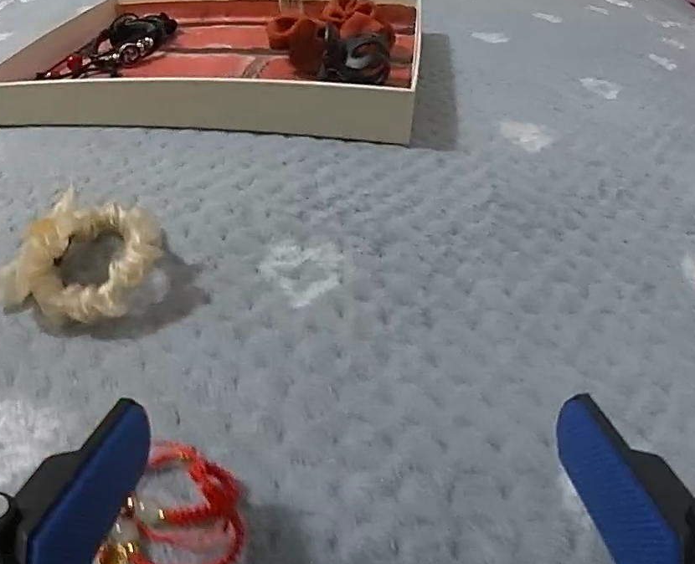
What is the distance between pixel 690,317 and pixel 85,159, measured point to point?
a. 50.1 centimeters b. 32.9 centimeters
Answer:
b
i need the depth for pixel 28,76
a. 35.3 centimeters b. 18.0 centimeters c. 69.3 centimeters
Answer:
a
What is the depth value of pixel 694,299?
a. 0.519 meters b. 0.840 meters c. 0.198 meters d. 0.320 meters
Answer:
c
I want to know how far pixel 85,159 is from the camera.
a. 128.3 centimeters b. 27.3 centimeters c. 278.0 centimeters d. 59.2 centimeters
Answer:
b
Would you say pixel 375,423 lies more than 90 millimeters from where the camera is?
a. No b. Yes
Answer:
b
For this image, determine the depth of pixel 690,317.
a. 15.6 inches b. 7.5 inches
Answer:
b
